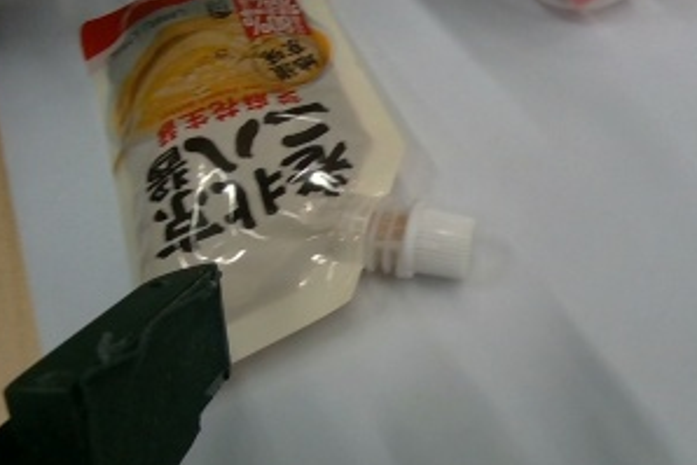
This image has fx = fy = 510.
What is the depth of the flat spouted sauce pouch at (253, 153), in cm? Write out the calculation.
Actual size ≈ 9.0 cm
Edge pixels: (120, 204), (385, 105)
Size in the image = √((385 - 120)² + (204 - 105)²) = 283 px
Distance from the camera = focal length · actual size / size in the image = 510 · 9.0 / 283 = 16.2 cm
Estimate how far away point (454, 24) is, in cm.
19.5
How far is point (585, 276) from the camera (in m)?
0.145
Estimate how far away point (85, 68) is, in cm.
19.7
